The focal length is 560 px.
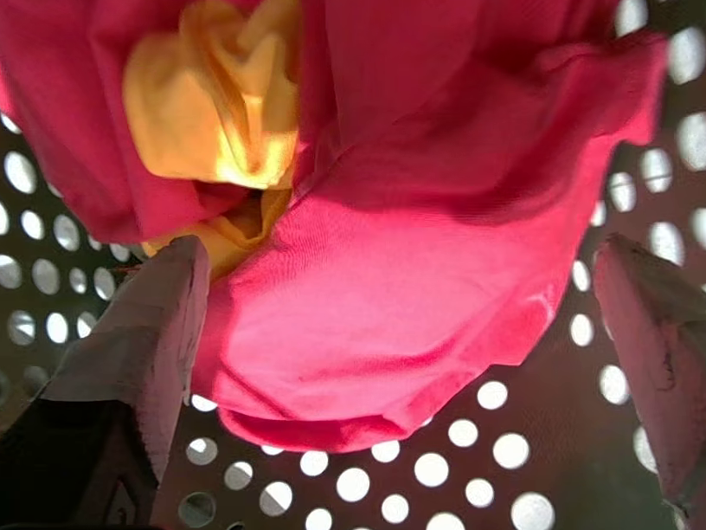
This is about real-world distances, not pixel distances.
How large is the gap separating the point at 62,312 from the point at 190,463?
0.099m

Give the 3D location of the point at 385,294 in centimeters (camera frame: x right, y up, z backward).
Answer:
(0.9, -0.9, -16.8)

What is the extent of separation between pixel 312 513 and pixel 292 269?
14.6 centimetres

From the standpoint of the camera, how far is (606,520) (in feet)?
0.678

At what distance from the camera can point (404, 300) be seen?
17.0cm

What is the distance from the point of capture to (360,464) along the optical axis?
0.845 ft

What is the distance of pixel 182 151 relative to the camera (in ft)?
0.551

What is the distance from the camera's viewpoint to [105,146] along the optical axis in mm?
185

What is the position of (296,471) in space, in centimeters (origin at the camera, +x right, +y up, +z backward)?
(-2.7, -9.8, -26.1)

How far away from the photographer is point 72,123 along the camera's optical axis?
0.589 ft

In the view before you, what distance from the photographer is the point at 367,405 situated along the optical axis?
219mm

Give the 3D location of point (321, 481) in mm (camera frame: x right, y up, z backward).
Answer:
(-15, -102, -259)

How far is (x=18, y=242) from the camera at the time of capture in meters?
0.255

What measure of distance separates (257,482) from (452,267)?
0.518 ft

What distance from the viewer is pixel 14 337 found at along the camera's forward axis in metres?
0.250
